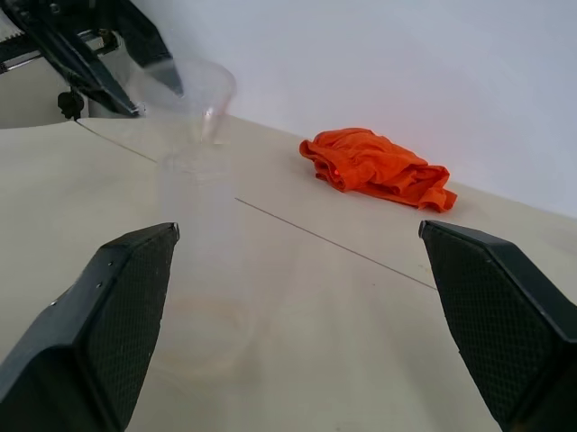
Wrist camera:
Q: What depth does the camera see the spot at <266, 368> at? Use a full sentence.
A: The distance from the camera to the spot at <266, 368> is 0.232 meters.
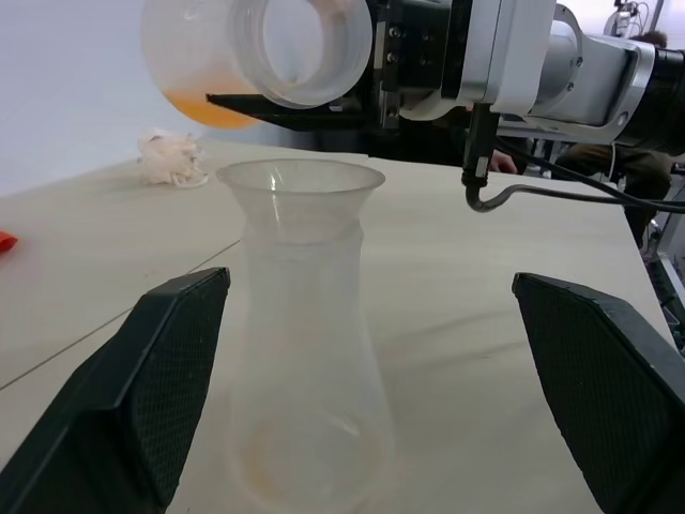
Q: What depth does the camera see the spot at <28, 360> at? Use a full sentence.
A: The distance from the camera to the spot at <28, 360> is 0.264 meters.
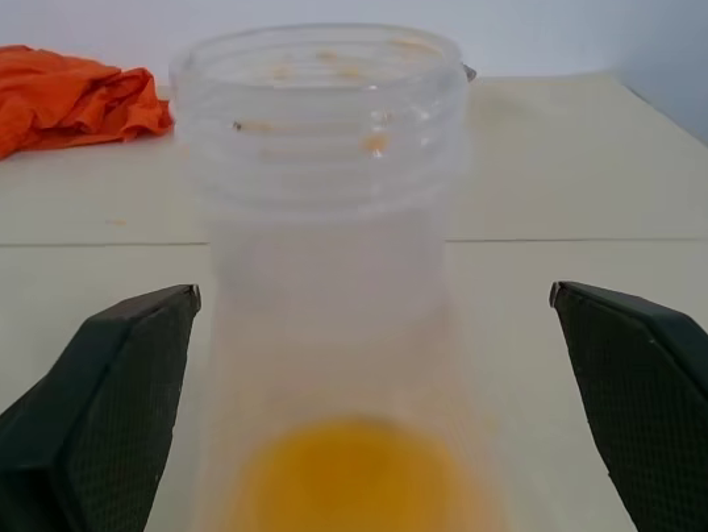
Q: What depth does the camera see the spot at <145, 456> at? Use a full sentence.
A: The distance from the camera to the spot at <145, 456> is 0.072 meters.
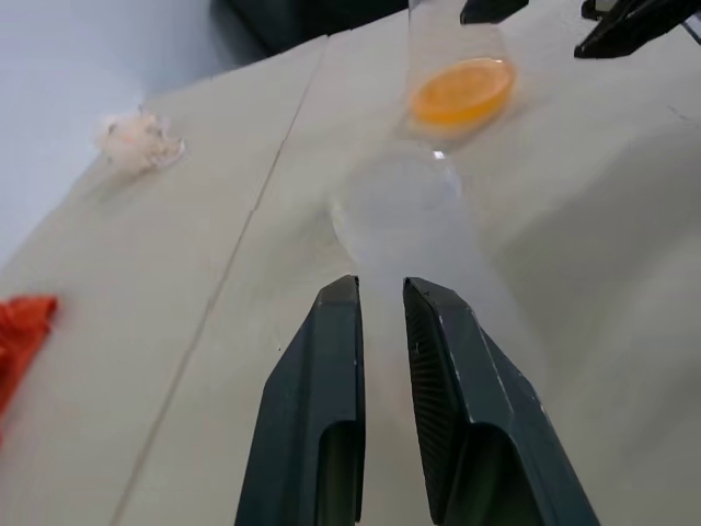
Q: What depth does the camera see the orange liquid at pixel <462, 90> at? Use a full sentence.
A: The distance from the camera to the orange liquid at pixel <462, 90> is 0.394 meters.
